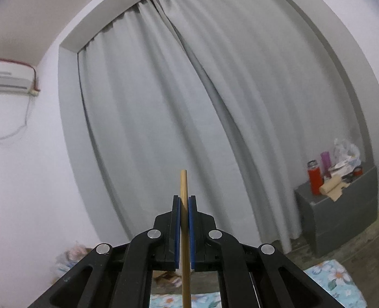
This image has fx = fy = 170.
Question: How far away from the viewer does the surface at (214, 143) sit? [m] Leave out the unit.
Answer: 0.922

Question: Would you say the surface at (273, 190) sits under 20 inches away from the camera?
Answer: No.

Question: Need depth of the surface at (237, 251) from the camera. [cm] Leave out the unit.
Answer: 6.2

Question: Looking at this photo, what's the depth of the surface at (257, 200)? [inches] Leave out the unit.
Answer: 38.4

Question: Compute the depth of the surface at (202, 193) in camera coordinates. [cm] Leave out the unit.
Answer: 99.7

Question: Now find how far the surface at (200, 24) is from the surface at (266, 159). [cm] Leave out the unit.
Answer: 92.6

